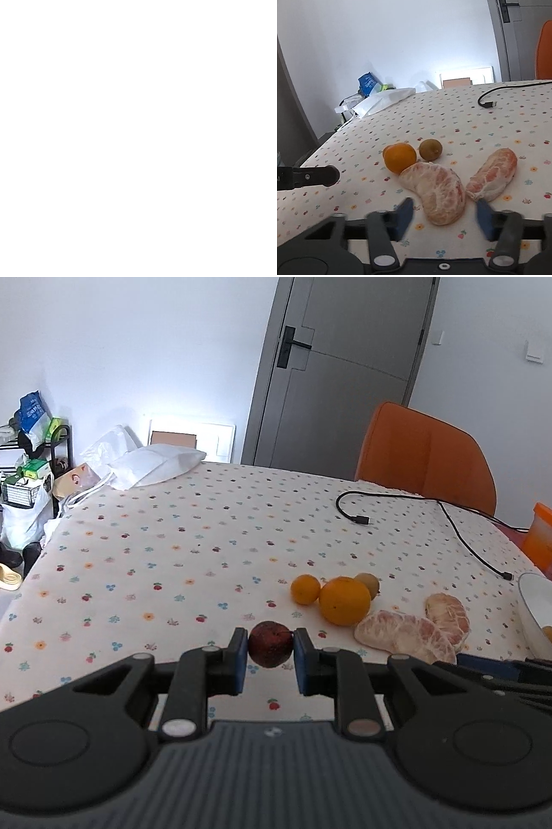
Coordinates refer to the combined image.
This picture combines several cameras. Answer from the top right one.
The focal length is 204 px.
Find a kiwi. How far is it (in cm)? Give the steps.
Pixel: (430, 149)
Edges: (420, 155), (440, 143)
Apparent size = √((440 - 420)² + (155 - 143)²) = 23 px
Physical size ≈ 2.9 cm
Distance = focal length × physical size / apparent size = 204 × 2.9 / 23 = 25.7 cm
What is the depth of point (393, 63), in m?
1.743
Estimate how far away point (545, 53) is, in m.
0.518
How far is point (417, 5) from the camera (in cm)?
136.6
